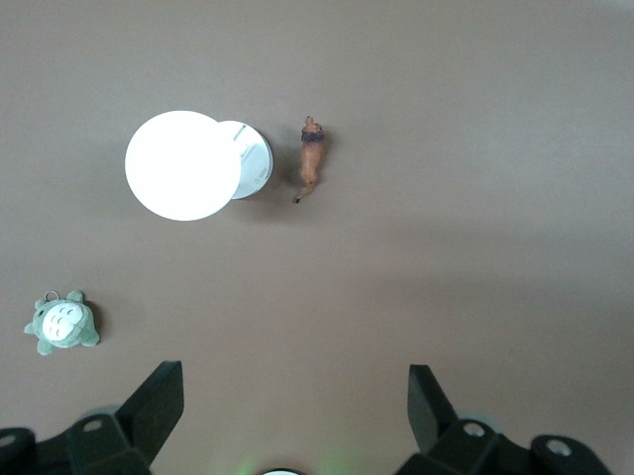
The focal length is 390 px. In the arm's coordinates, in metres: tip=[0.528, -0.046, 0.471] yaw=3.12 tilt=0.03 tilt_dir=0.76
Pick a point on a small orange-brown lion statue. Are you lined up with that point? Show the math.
Small orange-brown lion statue: at (313, 147)
Where the gripper would land: (320, 247)
Gap right in the image ≈ -0.005 m
Gap up in the image ≈ 0.154 m
Image right, in the arm's axes = (cos(yaw), sin(yaw)) = (cos(3.12), sin(3.12)) = (-1.000, 0.022)
Image up, in the arm's axes = (-sin(yaw), cos(yaw)) = (-0.022, -1.000)
Move = gap right × image right + gap up × image up = -0.005 × (-1.000, 0.022) + 0.154 × (-0.022, -1.000) = (0.002, -0.154) m
Goal = tip + move = (0.528, -0.046) + (0.002, -0.154) = (0.530, -0.200) m
Length of the move = √(0.002² + (-0.154)²) = 0.154 m
Lined up (within 0.02 m)? 0.154 ≥ 0.02, so no
